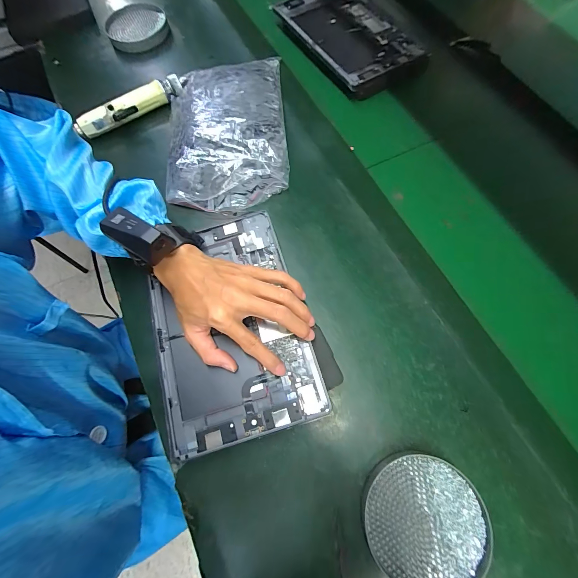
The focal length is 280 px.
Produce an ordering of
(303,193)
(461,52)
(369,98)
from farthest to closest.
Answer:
(461,52)
(369,98)
(303,193)

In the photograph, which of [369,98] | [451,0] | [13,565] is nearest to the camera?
[13,565]

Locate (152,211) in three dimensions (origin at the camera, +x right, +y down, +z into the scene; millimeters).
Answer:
(-156, -88, 321)

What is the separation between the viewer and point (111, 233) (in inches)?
10.71

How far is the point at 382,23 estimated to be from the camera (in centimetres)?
51.6

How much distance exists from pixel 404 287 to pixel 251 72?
416mm

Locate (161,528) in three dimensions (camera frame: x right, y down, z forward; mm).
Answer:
(-193, 361, 424)

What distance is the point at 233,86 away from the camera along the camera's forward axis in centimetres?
44.0

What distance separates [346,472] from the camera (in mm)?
296

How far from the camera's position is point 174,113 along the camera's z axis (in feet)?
1.479

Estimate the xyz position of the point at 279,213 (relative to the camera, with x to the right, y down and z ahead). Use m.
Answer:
(-0.014, -0.110, 0.408)

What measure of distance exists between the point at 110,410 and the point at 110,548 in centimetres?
12.7

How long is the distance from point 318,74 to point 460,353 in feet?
1.658

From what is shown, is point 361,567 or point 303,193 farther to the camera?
point 303,193

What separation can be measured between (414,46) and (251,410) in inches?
25.38

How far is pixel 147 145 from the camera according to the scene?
1.548ft

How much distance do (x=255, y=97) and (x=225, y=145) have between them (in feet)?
0.311

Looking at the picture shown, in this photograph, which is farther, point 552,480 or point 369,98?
point 369,98

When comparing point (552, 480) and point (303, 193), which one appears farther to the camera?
point (303, 193)

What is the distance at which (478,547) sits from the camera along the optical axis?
0.859 ft

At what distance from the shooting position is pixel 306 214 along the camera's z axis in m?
0.402

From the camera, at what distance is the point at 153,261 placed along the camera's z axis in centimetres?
27.9

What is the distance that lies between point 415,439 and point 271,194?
0.357 meters
